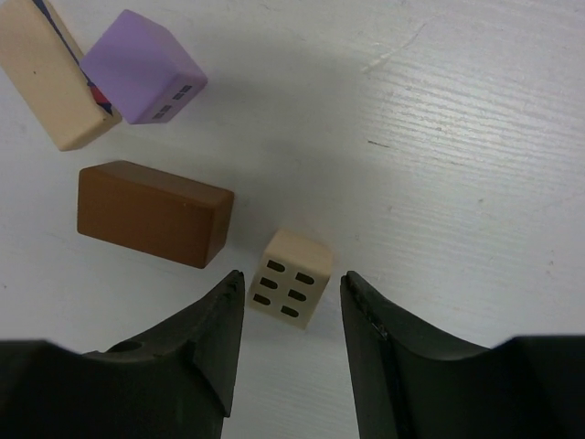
**Question:** If a scanner moves across this frame left to right, which of the tan cube at (292, 290) or the purple cube at (141, 66) gets scanned earlier?
**Answer:** The purple cube.

**Question:** Which way, left or right in the image, would the purple cube at (141, 66) be shoved if the tan cube at (292, 290) were pushed straight into it?
**Answer:** Left.

**Question:** Is the brown block at (151, 212) in the direction the gripper goes when it moves left in the camera image?
**Answer:** Yes.

**Question:** If the gripper pushed the brown block at (151, 212) sideways away from itself, which way would the brown block at (151, 212) slide, right or left, from the camera's view?
**Answer:** Left.

